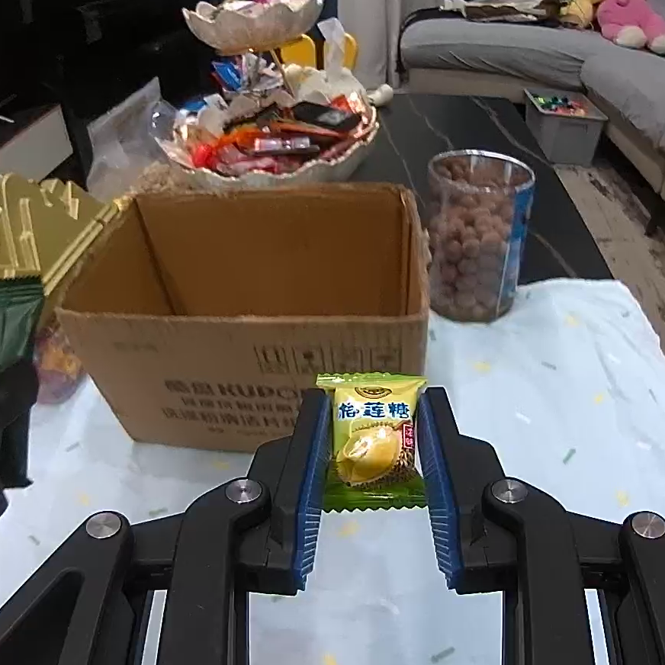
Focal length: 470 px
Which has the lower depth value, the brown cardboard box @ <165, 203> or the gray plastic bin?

brown cardboard box

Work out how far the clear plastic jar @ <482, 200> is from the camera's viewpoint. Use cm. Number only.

38.1

